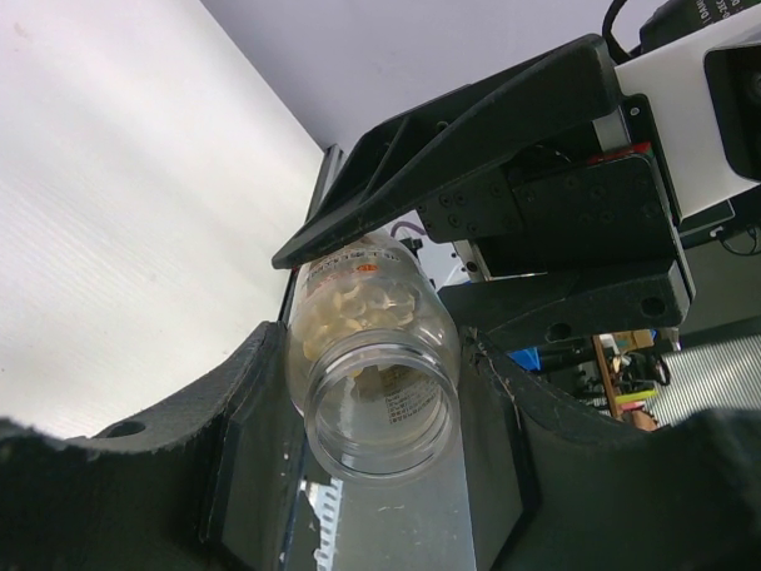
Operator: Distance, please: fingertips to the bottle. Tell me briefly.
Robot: My estimate: 38 millimetres.
